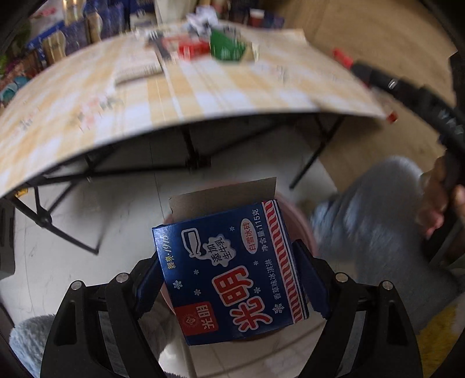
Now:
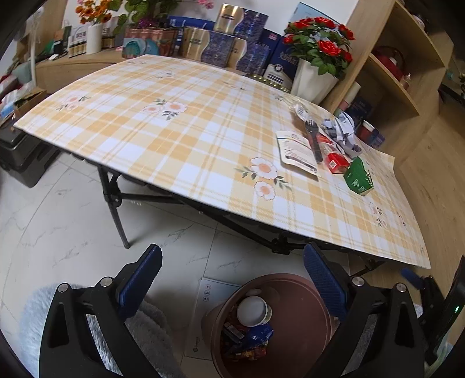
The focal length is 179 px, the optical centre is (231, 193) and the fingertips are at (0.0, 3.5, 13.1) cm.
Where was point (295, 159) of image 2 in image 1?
[125, 73]
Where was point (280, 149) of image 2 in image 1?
[114, 76]
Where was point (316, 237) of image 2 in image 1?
[152, 125]
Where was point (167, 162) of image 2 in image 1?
[22, 162]
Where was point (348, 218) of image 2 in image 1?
[218, 88]
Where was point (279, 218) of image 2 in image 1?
[102, 134]
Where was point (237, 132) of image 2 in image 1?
[76, 92]
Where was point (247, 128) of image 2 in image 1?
[86, 82]
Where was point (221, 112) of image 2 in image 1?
[66, 87]
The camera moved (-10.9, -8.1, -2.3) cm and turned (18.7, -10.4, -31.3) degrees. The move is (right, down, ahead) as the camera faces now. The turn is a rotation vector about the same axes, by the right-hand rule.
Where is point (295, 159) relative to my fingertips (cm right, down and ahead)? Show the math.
Match in image 1: (125, 73)
Lens distortion: too large to triangulate
Estimated depth: about 24.3 cm
Right of the camera: about 9.3 cm
Down from the camera: about -4.9 cm
From the fingertips = (right, down, depth) - fingertips = (9.3, -4.9, 24.3) - (0.0, 3.5, 13.1) = (9.3, -8.4, 11.2) cm
Would closing now pinch that exact spot? no
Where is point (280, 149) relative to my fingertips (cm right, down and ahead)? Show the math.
Match in image 1: (114, 76)
Lens distortion: too large to triangulate
Estimated depth: about 26.0 cm
Right of the camera: about 7.4 cm
Down from the camera: about -6.7 cm
From the fingertips = (right, down, depth) - fingertips = (7.4, -6.7, 26.0) - (0.0, 3.5, 13.1) = (7.4, -10.2, 12.9) cm
Would closing now pinch that exact spot? no
